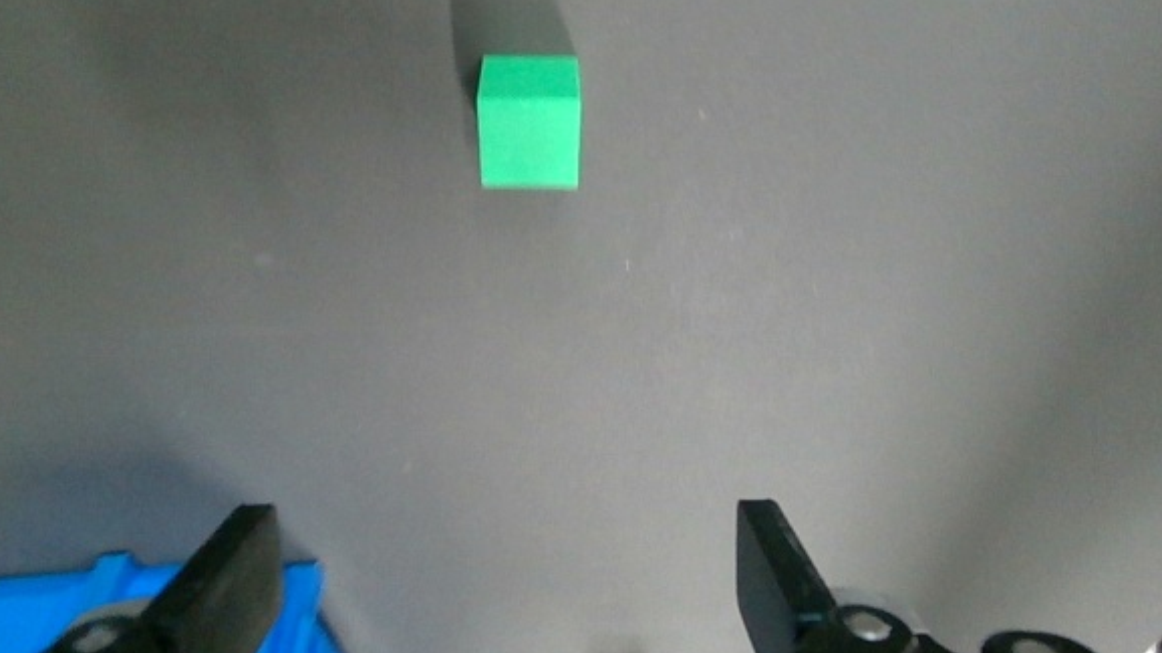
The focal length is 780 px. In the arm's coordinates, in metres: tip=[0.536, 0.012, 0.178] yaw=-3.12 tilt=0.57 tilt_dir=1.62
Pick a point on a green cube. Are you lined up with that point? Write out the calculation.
Green cube: at (528, 93)
Where the gripper would land: (521, 183)
Offset right in the picture ~ 0.004 m
Offset up in the picture ~ 0.034 m
Picture right, in the arm's axes = (cos(yaw), sin(yaw)) = (cos(-3.12), sin(-3.12)) = (-1.000, -0.022)
Picture up, in the arm's axes = (-sin(yaw), cos(yaw)) = (0.022, -1.000)
Move = offset right * picture right + offset up * picture up = 0.004 * (-1.000, -0.022) + 0.034 * (0.022, -1.000) = (-0.003, -0.034) m
Target = tip + move = (0.536, 0.012) + (-0.003, -0.034) = (0.533, -0.022) m
Distance to move = sqrt((-0.003)**2 + (-0.034)**2) = 0.034 m
Lined up (within 0.02 m)? 0.034 >= 0.02, so no
